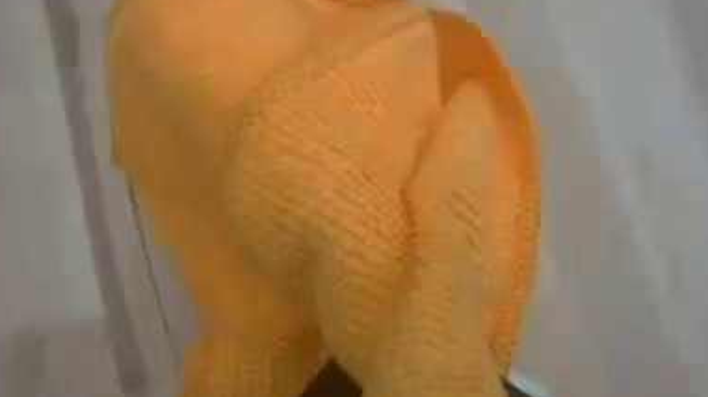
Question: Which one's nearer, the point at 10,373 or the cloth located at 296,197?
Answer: the cloth located at 296,197

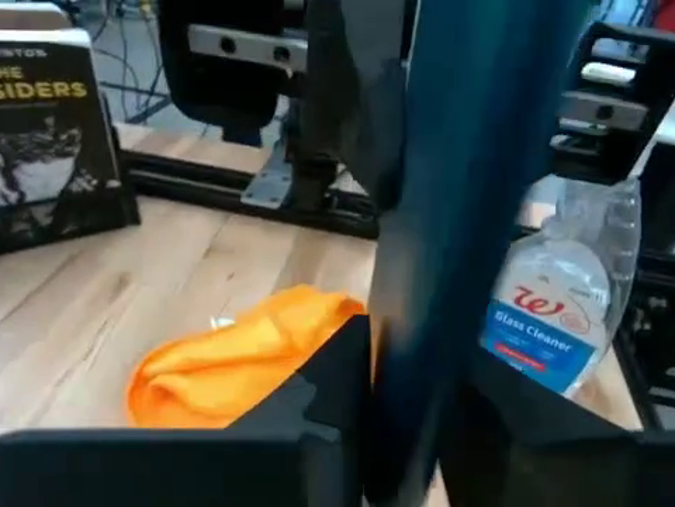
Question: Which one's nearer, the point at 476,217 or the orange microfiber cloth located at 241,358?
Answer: the point at 476,217

